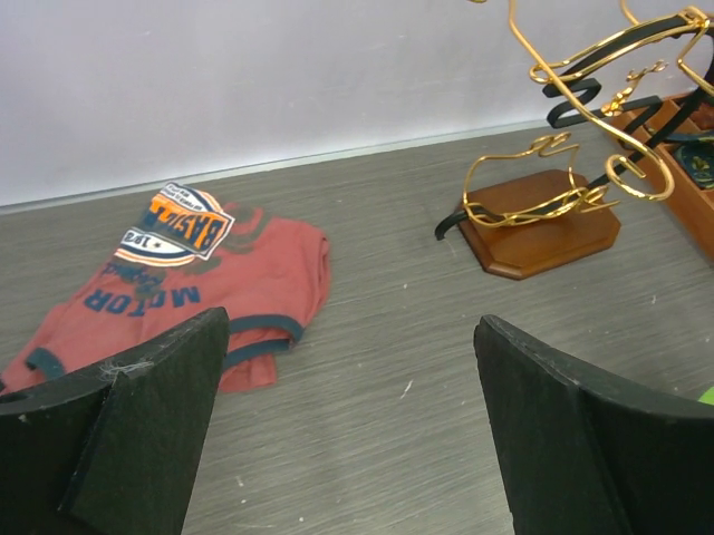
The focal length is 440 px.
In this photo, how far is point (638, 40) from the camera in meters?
0.32

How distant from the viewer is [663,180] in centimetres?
61.7

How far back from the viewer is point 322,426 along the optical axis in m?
0.44

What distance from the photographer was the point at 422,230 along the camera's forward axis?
567 mm

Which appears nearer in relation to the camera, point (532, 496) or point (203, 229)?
point (532, 496)

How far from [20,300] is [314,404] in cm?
34.3

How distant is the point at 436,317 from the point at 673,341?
289mm

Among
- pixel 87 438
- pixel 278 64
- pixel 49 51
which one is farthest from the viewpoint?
pixel 278 64

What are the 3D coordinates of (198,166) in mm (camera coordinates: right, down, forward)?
(-213, -138, 584)

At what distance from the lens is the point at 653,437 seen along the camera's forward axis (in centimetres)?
6.1

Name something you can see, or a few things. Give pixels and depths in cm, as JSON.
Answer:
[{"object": "red shirt", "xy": [190, 279], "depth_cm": 48.7}]

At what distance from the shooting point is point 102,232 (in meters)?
0.52

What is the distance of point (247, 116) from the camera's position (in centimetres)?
54.1

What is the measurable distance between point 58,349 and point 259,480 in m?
0.22

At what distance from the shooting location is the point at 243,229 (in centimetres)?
52.2

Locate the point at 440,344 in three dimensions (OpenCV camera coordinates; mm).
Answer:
(93, 85, 493)

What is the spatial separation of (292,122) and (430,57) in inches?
7.54
